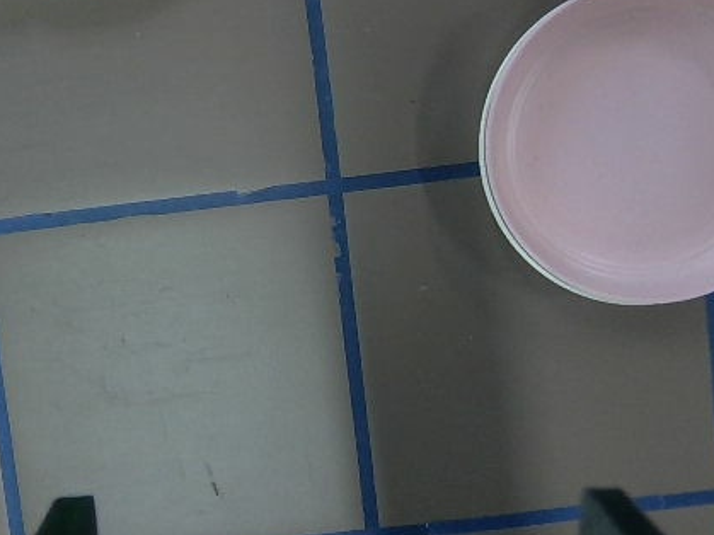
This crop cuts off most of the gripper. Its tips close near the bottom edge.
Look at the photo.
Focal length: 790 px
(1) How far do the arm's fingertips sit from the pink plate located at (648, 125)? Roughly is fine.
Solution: 44 centimetres
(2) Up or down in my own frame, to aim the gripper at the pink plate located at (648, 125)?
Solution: up
